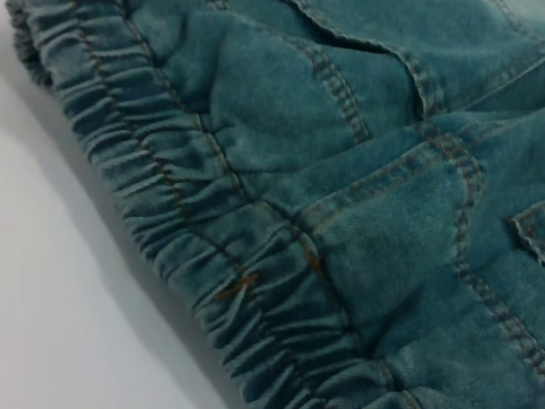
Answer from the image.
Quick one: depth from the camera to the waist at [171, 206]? 24.8 centimetres or so.
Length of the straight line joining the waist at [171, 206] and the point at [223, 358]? 5.8 centimetres or so.
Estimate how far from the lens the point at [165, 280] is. The camera is 23.7 centimetres from the point at [165, 280].
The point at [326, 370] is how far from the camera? 22.5 centimetres, roughly.
